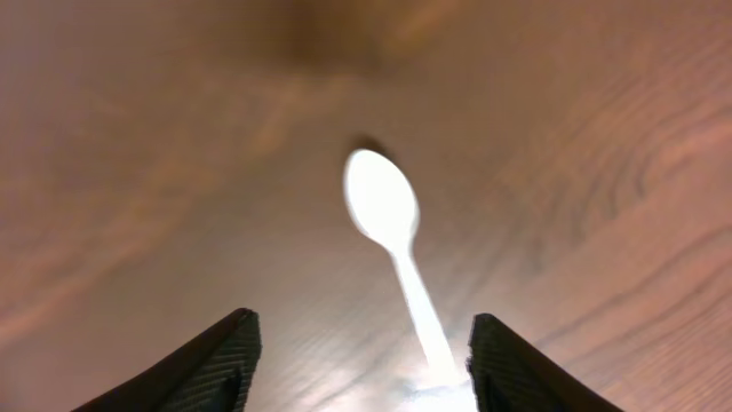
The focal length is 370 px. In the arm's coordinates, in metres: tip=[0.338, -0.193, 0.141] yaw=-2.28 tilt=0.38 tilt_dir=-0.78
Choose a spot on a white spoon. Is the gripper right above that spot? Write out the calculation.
White spoon: pixel (380, 193)
Going straight down, the gripper lands at: (357, 247)
Gap right in the picture ≈ 0.015 m
Gap up in the picture ≈ 0.035 m
Picture right, in the arm's axes = (cos(yaw), sin(yaw)) = (cos(-2.28), sin(-2.28)) = (-0.651, -0.759)
Picture up, in the arm's axes = (-sin(yaw), cos(yaw)) = (0.759, -0.651)
Move = gap right × picture right + gap up × picture up = 0.015 × (-0.651, -0.759) + 0.035 × (0.759, -0.651) = (0.017, -0.034) m
New position = tip + move = (0.338, -0.193) + (0.017, -0.034) = (0.355, -0.227) m
Length of the move = √(0.017² + (-0.034)²) = 0.038 m
Lined up (within 0.02 m)? 0.038 ≥ 0.02, so no
